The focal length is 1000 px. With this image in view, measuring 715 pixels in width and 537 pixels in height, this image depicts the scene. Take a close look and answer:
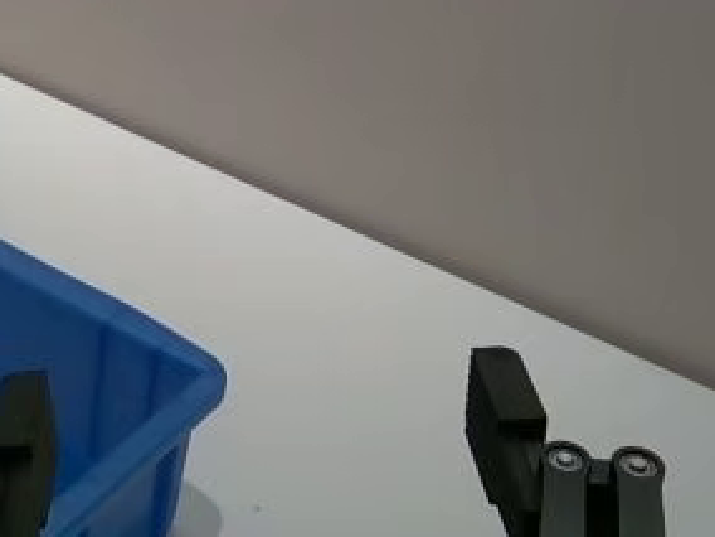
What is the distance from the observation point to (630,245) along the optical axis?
0.532 metres

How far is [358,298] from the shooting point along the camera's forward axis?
53.8cm

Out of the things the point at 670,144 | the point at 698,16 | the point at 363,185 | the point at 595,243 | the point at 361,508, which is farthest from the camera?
the point at 363,185

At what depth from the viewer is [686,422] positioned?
508 mm

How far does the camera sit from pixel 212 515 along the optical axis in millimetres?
395

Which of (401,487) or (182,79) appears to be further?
(182,79)

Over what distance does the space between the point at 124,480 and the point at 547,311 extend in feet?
1.048

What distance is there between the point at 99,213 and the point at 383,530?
25.3cm

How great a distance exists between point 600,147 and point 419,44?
0.108 metres

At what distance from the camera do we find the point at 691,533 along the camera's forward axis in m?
0.446

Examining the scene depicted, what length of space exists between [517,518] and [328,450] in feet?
0.936

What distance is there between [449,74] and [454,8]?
0.036 metres

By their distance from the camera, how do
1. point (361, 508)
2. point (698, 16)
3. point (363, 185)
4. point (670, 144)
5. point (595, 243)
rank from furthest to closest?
point (363, 185) → point (595, 243) → point (670, 144) → point (698, 16) → point (361, 508)

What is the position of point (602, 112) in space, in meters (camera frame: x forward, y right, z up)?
(0.507, 0.121, 0.079)

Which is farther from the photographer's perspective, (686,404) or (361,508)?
(686,404)

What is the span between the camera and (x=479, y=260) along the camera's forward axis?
0.575 meters

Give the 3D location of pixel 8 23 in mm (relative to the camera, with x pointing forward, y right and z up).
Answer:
(663, -246, 171)

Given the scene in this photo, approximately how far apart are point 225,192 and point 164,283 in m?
0.103

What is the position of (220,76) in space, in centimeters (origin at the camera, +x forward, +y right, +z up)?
(60.0, -8.5, 11.8)

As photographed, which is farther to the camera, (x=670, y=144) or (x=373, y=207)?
(x=373, y=207)

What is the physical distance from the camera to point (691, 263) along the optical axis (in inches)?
20.55

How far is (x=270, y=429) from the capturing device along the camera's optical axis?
17.37 inches

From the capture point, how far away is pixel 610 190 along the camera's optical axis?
52.4cm
